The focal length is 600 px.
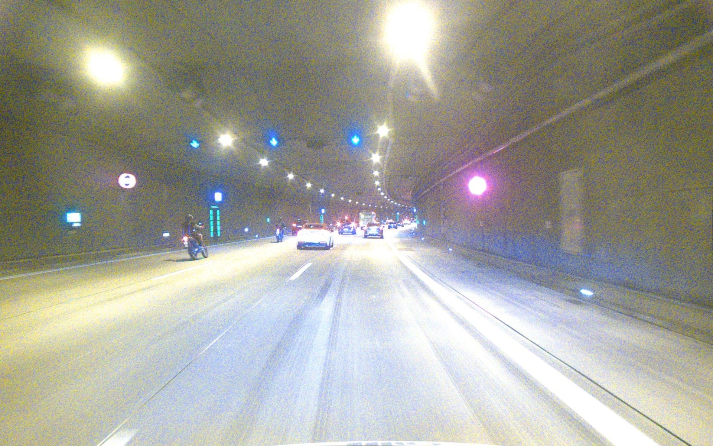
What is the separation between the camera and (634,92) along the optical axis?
12026mm

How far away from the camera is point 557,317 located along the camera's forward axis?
9.91 meters

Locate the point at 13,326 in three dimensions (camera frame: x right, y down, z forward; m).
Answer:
(-4.89, 1.43, 8.40)

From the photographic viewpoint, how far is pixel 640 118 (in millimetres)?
11836

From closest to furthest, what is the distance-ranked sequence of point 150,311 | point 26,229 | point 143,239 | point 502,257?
point 150,311
point 26,229
point 502,257
point 143,239

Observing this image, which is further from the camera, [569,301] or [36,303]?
[569,301]

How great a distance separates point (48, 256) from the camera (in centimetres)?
2018

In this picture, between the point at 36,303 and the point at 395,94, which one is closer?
the point at 36,303

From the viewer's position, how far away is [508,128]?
22040 mm

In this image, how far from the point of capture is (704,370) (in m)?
6.41

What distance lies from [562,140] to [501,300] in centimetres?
616

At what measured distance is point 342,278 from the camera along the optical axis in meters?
16.0

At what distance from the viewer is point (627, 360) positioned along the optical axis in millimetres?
6869

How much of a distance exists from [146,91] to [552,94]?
12976 millimetres

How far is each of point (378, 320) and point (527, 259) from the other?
1195 cm

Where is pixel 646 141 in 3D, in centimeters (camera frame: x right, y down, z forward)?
(549, -143, 1158)

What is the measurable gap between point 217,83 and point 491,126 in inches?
392

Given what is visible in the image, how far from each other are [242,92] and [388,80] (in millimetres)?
5054

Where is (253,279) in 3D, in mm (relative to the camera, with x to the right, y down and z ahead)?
(-2808, 1471, 15398)

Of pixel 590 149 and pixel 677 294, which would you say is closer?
pixel 677 294

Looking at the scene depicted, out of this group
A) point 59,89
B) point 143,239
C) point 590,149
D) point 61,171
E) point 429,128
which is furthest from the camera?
point 143,239

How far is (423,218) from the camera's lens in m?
63.0

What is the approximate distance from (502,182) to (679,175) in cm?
1296
